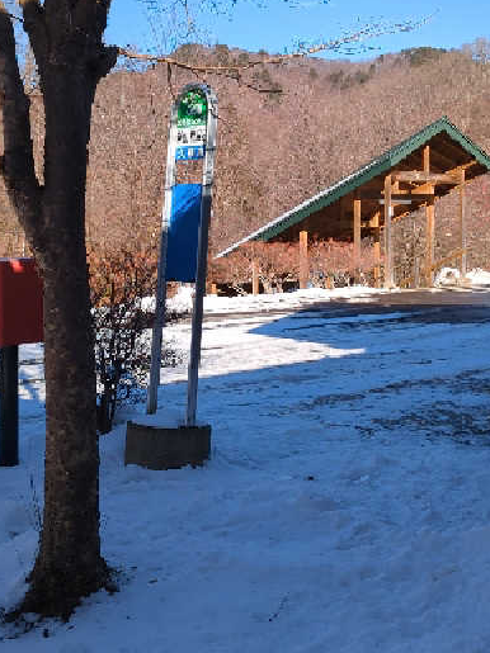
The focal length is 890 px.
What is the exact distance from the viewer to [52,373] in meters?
4.13

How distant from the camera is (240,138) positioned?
1363 inches

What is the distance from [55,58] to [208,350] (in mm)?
8333

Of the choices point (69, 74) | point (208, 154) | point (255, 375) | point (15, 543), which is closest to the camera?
point (69, 74)

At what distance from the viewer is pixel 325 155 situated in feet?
120

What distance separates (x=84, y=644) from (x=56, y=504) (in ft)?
2.08

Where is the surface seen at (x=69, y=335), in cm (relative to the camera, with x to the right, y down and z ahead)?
(-81, 4, 410)

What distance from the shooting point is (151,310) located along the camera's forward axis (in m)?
8.75

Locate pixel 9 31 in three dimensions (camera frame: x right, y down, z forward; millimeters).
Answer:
(-1161, -1452, 4223)

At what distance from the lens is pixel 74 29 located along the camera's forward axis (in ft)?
13.3

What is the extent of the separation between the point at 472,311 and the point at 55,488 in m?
14.4

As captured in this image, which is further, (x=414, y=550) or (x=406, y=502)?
(x=406, y=502)

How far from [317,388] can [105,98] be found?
852 inches

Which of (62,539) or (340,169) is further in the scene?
(340,169)

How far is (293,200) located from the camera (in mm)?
34694

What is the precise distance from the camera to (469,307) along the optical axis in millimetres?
18421

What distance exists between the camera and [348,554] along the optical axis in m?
4.71

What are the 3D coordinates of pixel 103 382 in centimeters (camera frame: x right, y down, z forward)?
(-117, 45, 743)

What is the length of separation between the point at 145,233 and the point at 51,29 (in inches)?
834

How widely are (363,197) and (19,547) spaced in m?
21.3

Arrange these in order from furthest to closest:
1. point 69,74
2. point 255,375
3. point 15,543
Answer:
point 255,375, point 15,543, point 69,74

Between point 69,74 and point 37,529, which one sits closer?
point 69,74

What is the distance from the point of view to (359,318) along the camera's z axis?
52.7 feet
